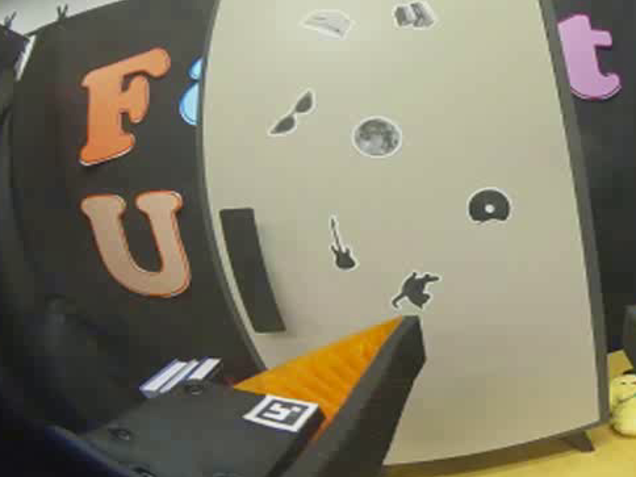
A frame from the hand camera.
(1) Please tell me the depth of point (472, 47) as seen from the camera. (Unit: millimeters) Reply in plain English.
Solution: Point (472, 47) lies at roughly 380 mm from the camera.
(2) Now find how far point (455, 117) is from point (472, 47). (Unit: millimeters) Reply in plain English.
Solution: The distance separating point (472, 47) and point (455, 117) is roughly 91 mm.
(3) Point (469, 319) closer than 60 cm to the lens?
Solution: Yes
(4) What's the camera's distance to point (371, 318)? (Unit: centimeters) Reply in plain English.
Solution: The camera sees point (371, 318) at a depth of 41.5 cm.
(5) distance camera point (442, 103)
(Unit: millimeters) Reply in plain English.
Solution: The distance between the lens and point (442, 103) is 388 mm.
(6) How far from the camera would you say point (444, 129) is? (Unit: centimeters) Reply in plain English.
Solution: The z-distance from the camera to point (444, 129) is 39.0 cm.
